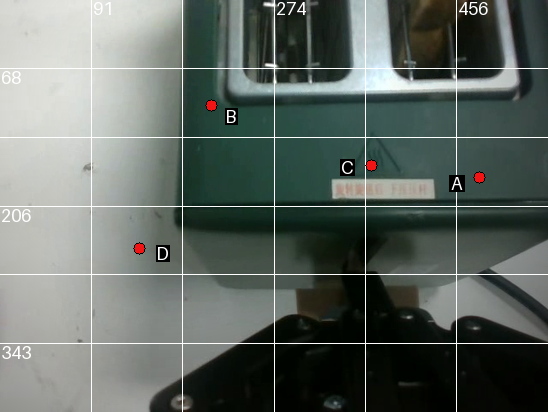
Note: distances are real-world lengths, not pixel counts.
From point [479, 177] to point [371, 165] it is 32 millimetres.
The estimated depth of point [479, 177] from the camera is 158 millimetres.
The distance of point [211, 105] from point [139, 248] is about 177 millimetres.
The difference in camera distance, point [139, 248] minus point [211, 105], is 155 millimetres.
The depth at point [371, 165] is 159 millimetres.
